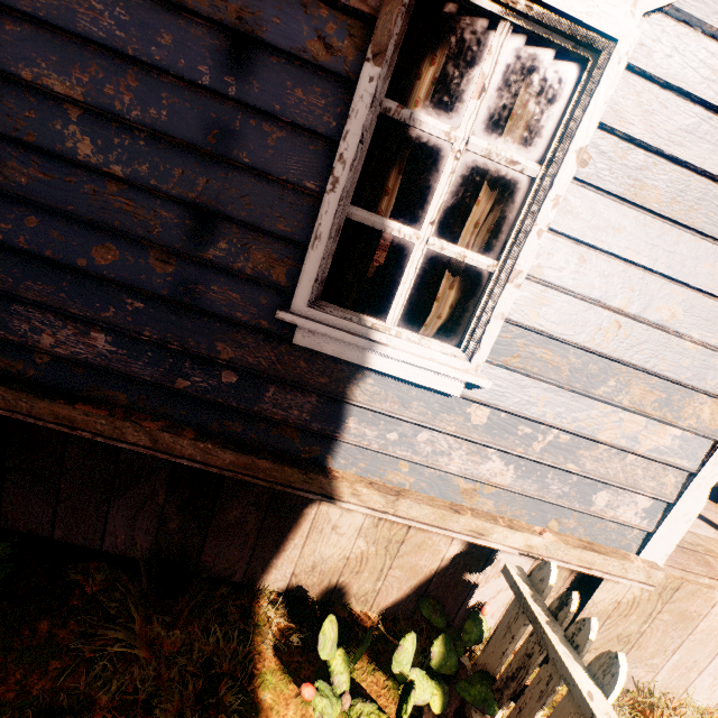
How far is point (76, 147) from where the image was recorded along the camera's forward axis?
4.69 feet

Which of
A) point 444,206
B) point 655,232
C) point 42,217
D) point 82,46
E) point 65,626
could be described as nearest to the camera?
point 82,46

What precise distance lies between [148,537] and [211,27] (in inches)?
100.0

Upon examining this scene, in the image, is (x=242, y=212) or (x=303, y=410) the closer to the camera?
(x=242, y=212)

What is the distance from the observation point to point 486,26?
162 inches

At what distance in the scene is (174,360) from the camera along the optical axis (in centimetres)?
171

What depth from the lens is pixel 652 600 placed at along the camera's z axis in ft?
7.41

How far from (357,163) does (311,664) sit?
102 inches

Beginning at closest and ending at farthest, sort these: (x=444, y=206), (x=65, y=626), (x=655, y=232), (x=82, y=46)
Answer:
(x=82, y=46) < (x=655, y=232) < (x=65, y=626) < (x=444, y=206)

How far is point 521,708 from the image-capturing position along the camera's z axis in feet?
5.77

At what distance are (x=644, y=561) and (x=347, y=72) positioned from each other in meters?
2.96

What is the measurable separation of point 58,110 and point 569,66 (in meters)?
2.11

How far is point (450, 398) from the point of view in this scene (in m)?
1.82

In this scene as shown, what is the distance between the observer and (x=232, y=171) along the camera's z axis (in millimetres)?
1485

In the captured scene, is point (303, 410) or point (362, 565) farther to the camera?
point (362, 565)

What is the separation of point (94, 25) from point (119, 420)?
1.56 m

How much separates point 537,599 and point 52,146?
117 inches

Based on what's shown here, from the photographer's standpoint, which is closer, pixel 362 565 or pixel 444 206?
pixel 362 565

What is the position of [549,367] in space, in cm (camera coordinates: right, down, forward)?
(94, 4, 178)

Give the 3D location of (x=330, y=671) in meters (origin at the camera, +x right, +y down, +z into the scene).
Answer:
(-0.15, 1.62, 1.86)

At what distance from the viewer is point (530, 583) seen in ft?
6.23

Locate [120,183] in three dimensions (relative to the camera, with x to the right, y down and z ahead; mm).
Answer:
(-986, -726, 1485)

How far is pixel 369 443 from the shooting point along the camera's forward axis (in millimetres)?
1866
